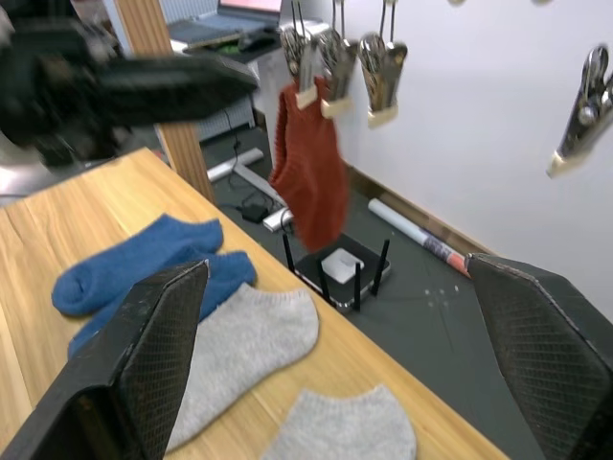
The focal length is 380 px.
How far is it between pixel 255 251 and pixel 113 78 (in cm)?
27.1

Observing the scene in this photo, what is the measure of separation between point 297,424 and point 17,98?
0.25 metres

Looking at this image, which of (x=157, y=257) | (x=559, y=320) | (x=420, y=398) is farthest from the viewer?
(x=157, y=257)

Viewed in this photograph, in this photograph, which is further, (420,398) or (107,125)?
(420,398)

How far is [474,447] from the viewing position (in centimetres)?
24.4

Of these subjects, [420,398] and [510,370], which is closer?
[510,370]

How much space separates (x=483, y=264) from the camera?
0.321 feet

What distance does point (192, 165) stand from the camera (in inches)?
22.10

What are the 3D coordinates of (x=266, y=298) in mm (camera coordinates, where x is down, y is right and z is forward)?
(67, -36, 350)

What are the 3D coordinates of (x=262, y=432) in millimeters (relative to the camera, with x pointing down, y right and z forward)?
(147, -30, 264)

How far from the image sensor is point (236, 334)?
1.058 feet

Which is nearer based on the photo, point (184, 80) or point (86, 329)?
point (184, 80)

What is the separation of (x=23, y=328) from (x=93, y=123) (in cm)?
32.5

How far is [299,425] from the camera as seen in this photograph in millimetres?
259

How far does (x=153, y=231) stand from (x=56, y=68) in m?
0.31

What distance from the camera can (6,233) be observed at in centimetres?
48.2

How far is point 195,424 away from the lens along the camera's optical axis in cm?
26.6

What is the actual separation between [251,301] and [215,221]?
0.404 feet

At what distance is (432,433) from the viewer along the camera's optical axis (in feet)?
0.83

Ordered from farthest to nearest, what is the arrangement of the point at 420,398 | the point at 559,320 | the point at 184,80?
1. the point at 420,398
2. the point at 184,80
3. the point at 559,320

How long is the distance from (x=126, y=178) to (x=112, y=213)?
83 mm

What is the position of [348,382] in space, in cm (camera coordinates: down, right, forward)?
(12.1, 3.3, 28.8)

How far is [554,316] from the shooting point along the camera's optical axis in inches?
2.63
